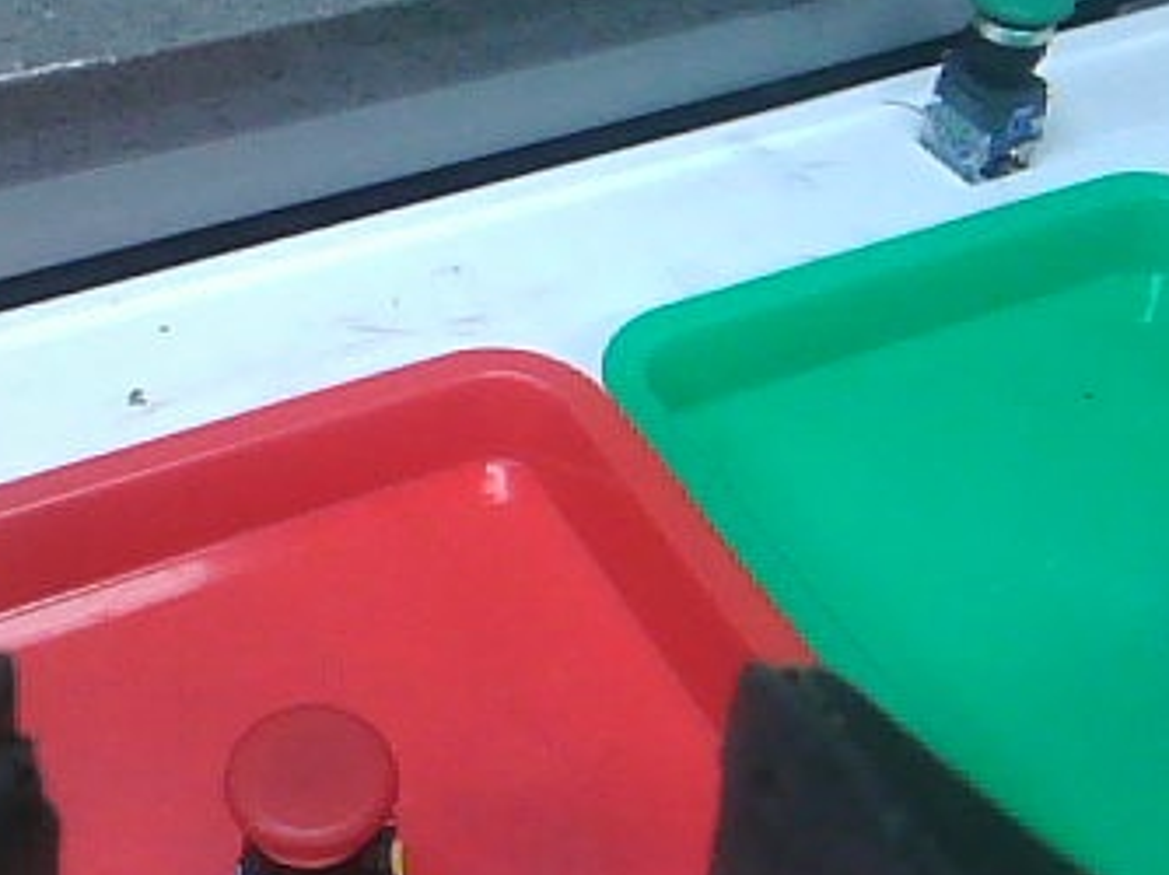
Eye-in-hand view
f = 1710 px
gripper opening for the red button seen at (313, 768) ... 4 centimeters
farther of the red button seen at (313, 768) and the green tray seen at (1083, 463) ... the green tray
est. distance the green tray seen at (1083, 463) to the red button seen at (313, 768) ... 31 centimeters
